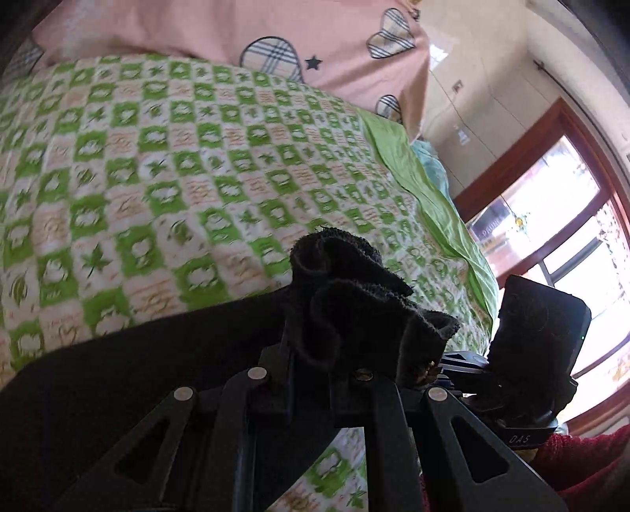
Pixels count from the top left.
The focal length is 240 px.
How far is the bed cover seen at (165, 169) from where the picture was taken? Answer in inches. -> about 8.3 inches
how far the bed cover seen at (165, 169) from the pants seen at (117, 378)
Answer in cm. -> about 20.8 centimetres
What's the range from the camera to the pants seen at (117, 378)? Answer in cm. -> about 9.1 centimetres
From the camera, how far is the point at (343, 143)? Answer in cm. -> about 45.3 centimetres
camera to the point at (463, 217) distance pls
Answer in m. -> about 1.729 metres
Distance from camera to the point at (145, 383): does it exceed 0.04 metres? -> yes
